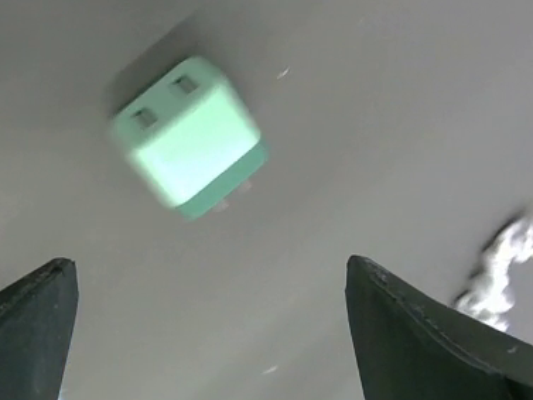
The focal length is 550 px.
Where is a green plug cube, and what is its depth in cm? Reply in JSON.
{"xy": [187, 134], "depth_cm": 18.8}
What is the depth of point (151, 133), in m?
0.184
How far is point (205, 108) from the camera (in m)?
0.185
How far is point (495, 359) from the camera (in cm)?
7.7
